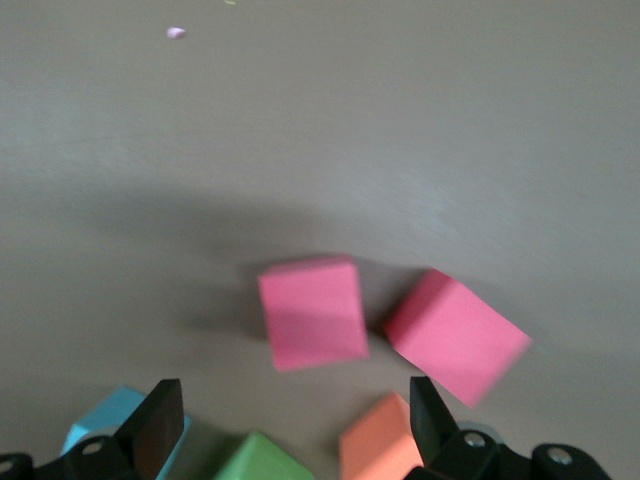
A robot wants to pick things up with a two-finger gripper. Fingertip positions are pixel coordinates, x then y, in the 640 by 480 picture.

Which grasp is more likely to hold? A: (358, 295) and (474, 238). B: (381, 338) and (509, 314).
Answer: B

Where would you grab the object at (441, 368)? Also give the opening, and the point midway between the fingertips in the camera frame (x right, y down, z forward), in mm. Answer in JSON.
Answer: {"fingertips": [[418, 375], [474, 282]], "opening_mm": 76, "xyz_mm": [86, 61, 269]}

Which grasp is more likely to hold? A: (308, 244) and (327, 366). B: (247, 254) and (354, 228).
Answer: A

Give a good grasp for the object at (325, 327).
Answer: [[258, 314], [373, 298]]

